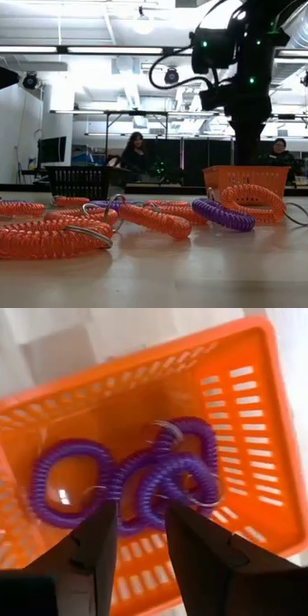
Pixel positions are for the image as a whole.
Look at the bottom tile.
Across and up/down, how far is the orange basket @ (251, 419) from where the TCP is pointing? No need to be exact.

right: 6 cm / up: 3 cm

How much reach is still needed along the approach axis to get level with the orange basket @ (251, 419)? No need to be exact.

roughly 4 cm

